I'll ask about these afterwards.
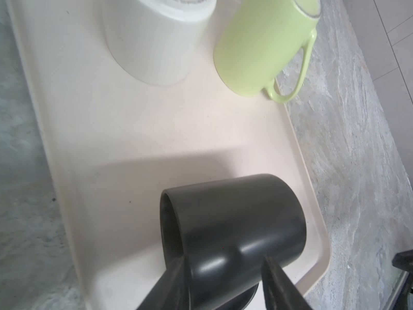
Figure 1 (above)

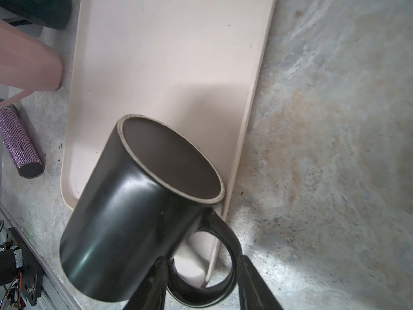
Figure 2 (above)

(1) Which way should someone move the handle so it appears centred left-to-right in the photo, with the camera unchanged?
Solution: right
